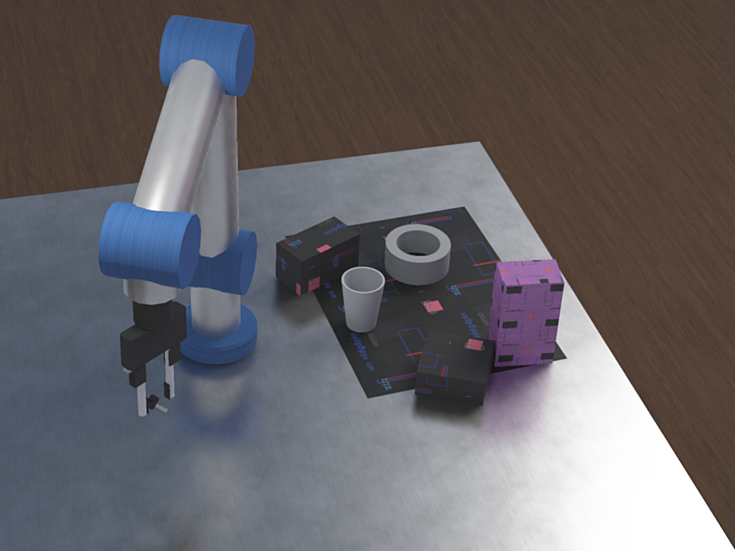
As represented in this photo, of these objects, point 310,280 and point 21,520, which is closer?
point 21,520

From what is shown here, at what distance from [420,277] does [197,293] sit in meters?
0.419

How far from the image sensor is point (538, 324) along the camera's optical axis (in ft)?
8.135

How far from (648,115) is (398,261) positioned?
6.754 ft

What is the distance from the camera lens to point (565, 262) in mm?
3946

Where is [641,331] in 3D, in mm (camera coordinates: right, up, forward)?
(651, -134, 3739)

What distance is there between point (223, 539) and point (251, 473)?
135 mm

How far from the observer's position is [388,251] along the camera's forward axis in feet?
8.804

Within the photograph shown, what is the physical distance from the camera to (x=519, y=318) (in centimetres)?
246.6

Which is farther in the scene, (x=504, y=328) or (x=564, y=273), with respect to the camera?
(x=564, y=273)

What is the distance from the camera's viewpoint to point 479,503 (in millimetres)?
2279

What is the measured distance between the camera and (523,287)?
2.429 meters

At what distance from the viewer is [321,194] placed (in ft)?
9.485

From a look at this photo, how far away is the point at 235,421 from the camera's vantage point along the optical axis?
2396 millimetres

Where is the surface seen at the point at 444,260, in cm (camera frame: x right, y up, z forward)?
(13.2, 2.5, 268.2)

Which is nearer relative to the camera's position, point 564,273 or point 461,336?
point 461,336

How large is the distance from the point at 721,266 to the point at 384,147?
982 mm

